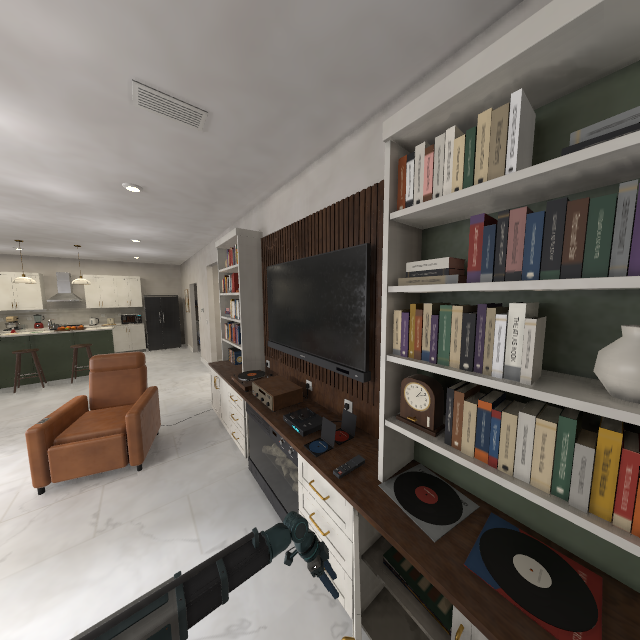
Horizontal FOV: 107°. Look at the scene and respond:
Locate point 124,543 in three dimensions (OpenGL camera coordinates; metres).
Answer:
(-1.385, -1.583, -1.665)

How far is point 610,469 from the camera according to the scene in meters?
0.633

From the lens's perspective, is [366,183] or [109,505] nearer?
[366,183]

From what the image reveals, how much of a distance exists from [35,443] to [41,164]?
2.362 metres

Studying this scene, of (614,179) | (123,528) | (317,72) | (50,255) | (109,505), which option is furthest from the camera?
(50,255)

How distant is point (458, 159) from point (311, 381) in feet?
6.015

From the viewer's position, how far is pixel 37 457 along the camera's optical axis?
2033 millimetres

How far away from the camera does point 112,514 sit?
6.191 feet

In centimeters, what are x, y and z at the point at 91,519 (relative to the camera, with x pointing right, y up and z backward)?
(-179.5, -156.7, -184.6)

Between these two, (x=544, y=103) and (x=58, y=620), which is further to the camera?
(x=58, y=620)

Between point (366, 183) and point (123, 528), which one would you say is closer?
point (366, 183)

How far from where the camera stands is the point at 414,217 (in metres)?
1.047

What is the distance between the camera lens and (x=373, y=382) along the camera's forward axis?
1.558 m

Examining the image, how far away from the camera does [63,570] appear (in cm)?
150.2

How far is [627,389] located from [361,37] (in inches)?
62.27

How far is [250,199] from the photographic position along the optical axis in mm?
2695

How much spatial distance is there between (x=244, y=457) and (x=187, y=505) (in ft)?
2.137

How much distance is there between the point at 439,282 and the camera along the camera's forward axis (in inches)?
37.99

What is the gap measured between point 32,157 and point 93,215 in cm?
156.0

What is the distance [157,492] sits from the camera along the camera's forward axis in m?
2.096

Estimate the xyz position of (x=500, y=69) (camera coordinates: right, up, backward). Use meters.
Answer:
(0.550, 0.763, -0.716)

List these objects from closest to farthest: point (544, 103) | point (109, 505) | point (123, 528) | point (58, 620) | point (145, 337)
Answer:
point (544, 103), point (58, 620), point (123, 528), point (109, 505), point (145, 337)

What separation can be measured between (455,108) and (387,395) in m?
1.205
